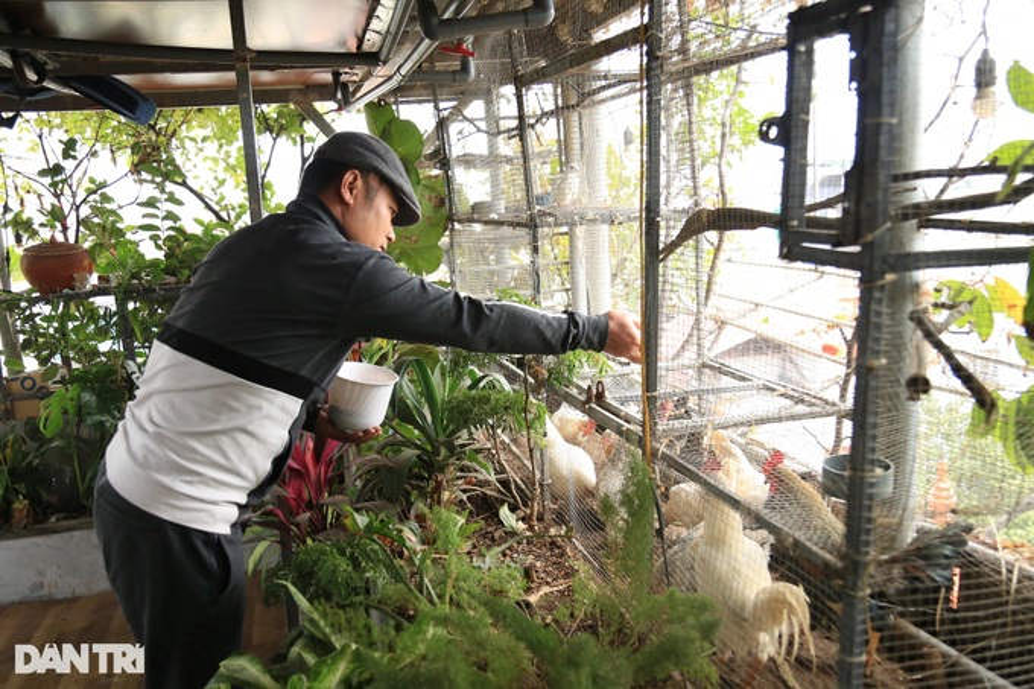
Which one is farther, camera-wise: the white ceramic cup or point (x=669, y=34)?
the white ceramic cup
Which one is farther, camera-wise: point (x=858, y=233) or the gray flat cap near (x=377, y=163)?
the gray flat cap near (x=377, y=163)
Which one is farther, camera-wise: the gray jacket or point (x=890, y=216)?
the gray jacket
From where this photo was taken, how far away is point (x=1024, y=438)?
roughly 178 cm
